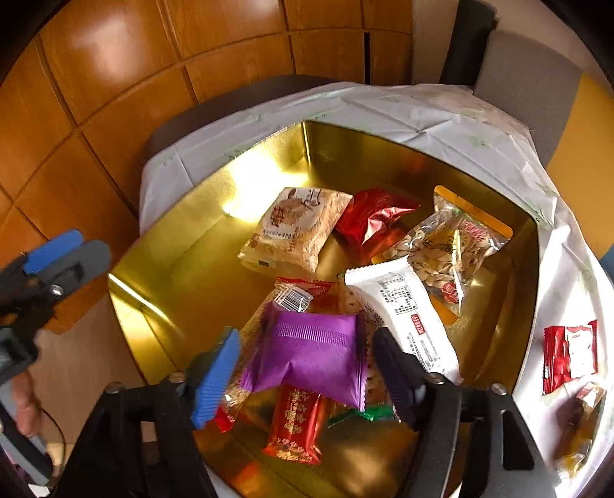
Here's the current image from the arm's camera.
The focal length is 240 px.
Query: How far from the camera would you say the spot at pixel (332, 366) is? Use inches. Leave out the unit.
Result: 4.2
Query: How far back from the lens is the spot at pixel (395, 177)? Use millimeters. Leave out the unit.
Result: 225
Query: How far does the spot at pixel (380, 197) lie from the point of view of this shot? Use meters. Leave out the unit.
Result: 0.196
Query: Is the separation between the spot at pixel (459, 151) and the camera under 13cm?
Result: No
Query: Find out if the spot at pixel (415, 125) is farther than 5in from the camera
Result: Yes
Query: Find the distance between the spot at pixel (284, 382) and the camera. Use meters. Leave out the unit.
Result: 0.108
